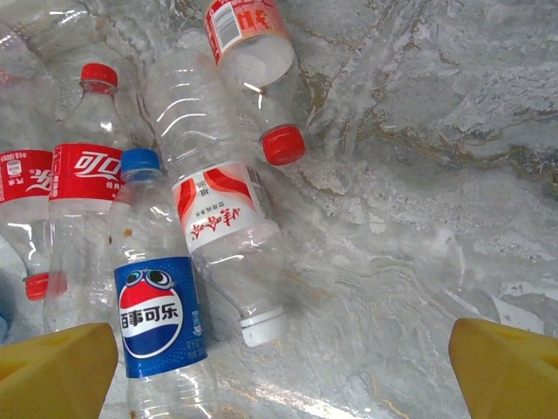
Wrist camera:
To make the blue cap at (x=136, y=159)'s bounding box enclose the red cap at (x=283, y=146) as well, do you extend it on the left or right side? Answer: right
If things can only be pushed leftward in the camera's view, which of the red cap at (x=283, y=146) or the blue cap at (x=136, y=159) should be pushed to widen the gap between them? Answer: the blue cap
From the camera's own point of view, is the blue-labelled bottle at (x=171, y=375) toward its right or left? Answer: left
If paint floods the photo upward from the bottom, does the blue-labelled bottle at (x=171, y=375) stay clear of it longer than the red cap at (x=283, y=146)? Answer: no
